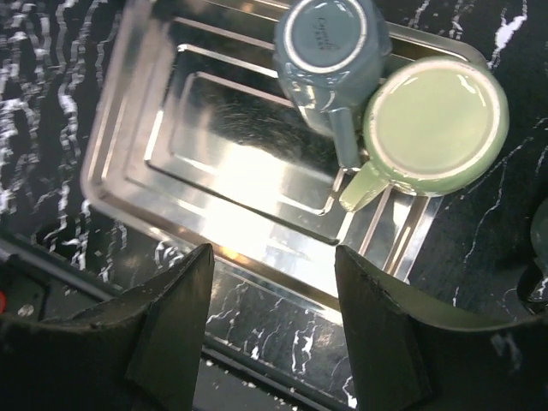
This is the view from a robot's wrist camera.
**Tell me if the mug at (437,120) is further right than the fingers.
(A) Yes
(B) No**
A

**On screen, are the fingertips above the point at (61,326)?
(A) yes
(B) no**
A

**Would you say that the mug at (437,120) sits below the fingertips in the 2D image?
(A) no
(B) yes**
A

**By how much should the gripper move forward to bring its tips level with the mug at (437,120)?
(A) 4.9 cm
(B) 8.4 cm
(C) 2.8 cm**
B

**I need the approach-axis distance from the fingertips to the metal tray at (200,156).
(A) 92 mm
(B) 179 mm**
B

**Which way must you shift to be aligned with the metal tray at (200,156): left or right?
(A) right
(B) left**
B

